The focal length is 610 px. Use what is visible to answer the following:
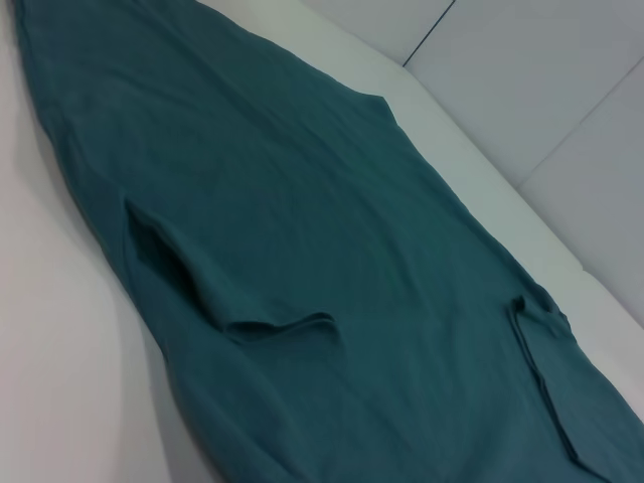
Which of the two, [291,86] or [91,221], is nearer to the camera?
[91,221]

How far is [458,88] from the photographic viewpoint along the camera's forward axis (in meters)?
1.218

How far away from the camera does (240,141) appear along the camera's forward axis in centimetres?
48.1

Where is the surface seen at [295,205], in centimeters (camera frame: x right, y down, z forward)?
(-1.5, -3.0, 45.5)

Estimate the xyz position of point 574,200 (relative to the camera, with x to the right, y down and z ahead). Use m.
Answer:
(0.427, -0.074, 1.022)

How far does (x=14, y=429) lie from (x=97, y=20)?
1.210 ft

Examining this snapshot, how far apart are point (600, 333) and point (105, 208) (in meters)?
0.638

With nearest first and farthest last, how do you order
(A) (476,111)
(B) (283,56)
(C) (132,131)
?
(C) (132,131) < (B) (283,56) < (A) (476,111)

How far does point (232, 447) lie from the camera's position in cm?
24.2

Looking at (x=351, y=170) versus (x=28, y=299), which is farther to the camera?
(x=351, y=170)

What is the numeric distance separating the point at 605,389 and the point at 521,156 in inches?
24.70

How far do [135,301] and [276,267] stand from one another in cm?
11.3

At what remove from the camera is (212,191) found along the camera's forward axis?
39.2cm

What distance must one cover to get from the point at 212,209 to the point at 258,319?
4.22 inches

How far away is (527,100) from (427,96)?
20.0 cm

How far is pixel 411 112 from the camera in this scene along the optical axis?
1.018 meters

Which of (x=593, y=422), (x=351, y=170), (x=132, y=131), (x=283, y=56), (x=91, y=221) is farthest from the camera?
(x=283, y=56)

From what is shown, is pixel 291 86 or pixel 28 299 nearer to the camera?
pixel 28 299

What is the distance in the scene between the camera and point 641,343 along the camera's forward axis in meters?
0.837

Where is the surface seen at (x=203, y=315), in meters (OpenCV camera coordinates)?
(-0.052, 0.032, 0.284)

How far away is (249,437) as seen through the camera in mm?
252

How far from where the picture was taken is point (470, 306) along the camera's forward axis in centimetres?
52.3

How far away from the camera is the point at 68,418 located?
0.705 feet
